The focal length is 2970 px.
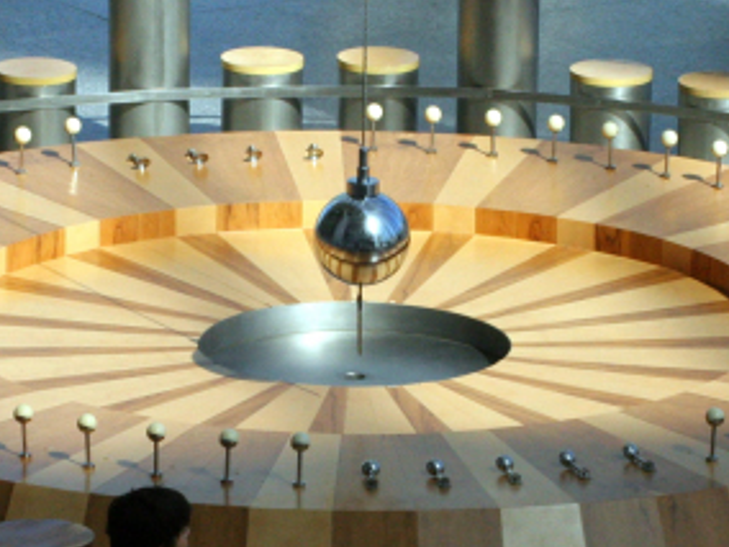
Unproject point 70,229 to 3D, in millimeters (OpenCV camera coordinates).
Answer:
(-1508, -223, 15280)

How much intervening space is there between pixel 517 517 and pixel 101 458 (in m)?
1.77

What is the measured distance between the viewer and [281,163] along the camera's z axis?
16.3 metres

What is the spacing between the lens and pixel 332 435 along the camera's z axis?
12.5 metres

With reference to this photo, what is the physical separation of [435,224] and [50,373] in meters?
2.88

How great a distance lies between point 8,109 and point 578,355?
4333mm

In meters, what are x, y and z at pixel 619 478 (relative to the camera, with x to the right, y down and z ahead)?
(1.04, 0.84, 12.12)

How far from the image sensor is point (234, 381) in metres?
13.6

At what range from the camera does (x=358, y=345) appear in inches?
564

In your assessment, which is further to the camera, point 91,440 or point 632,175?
point 632,175

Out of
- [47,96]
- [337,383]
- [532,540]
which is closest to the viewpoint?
[532,540]

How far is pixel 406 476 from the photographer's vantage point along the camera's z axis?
1211 centimetres

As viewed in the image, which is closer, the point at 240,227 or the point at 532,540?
the point at 532,540

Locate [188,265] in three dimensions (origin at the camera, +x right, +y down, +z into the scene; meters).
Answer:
(-0.90, -0.04, 15.28)

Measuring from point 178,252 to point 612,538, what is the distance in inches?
169

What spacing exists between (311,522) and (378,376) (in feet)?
8.07

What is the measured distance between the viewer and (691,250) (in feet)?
49.8

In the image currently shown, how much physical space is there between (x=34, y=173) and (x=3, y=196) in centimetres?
41

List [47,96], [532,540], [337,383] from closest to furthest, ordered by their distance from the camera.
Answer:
1. [532,540]
2. [337,383]
3. [47,96]

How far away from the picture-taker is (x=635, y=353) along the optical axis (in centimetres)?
1422

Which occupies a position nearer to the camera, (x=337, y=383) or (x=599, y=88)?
(x=337, y=383)

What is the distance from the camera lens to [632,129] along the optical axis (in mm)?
18092

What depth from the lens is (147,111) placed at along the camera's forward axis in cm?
1872
